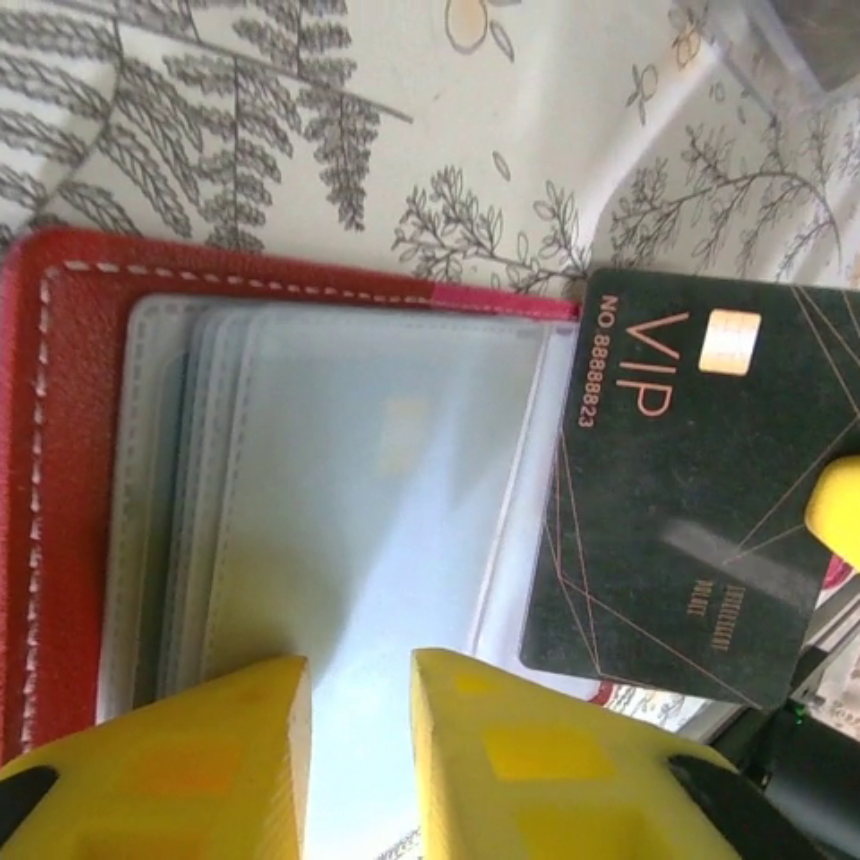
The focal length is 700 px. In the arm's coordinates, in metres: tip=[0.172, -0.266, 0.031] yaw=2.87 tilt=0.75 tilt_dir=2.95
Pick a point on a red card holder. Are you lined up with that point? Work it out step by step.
Red card holder: at (74, 285)
Spot straight below the gripper: (320, 655)
Offset right in the picture: about -0.025 m
Offset up in the picture: about 0.055 m
Picture right, in the arm's axes = (cos(yaw), sin(yaw)) = (cos(2.87), sin(2.87)) = (-0.963, 0.268)
Picture up, in the arm's axes = (-sin(yaw), cos(yaw)) = (-0.268, -0.963)
Move = offset right * picture right + offset up * picture up = -0.025 * (-0.963, 0.268) + 0.055 * (-0.268, -0.963) = (0.009, -0.060) m
New position = tip + move = (0.172, -0.266) + (0.009, -0.060) = (0.181, -0.326) m
Length of the move = sqrt(0.009^2 + (-0.060)^2) = 0.061 m
Lined up (within 0.02 m)? 0.061 >= 0.02, so no
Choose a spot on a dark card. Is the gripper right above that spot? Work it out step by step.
Dark card: at (719, 393)
Spot straight below the gripper: (320, 655)
Offset right in the picture: about 0.077 m
Offset up in the picture: about 0.025 m
Picture right, in the arm's axes = (cos(yaw), sin(yaw)) = (cos(2.87), sin(2.87)) = (-0.963, 0.268)
Picture up, in the arm's axes = (-sin(yaw), cos(yaw)) = (-0.268, -0.963)
Move = offset right * picture right + offset up * picture up = 0.077 * (-0.963, 0.268) + 0.025 * (-0.268, -0.963) = (-0.081, -0.003) m
New position = tip + move = (0.172, -0.266) + (-0.081, -0.003) = (0.091, -0.269) m
Length of the move = sqrt((-0.081)^2 + (-0.003)^2) = 0.081 m
Lined up (within 0.02 m)? 0.081 >= 0.02, so no
